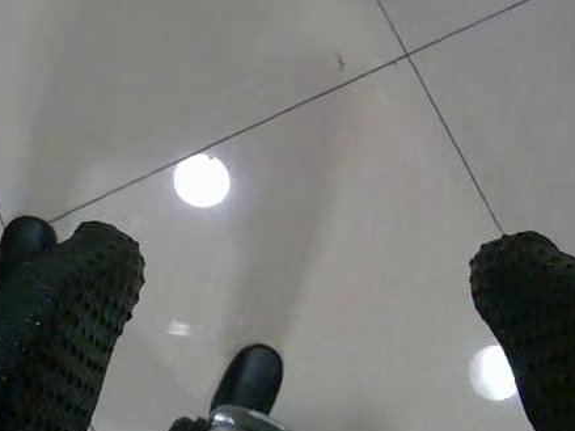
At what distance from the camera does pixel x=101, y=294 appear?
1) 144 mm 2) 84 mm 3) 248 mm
2
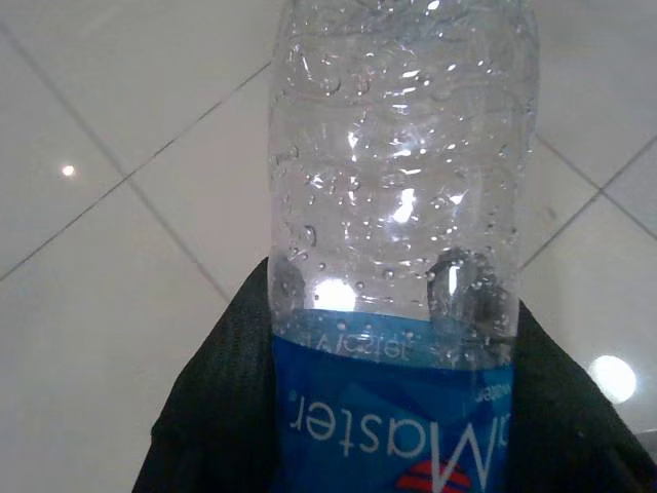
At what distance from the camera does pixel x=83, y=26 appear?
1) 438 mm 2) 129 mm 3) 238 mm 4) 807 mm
4
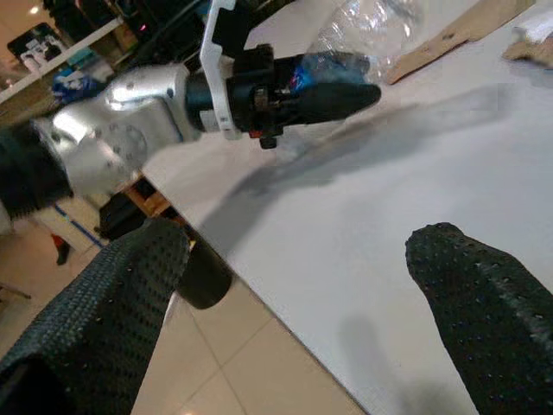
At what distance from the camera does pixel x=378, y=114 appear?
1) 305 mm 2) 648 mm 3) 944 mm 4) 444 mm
1
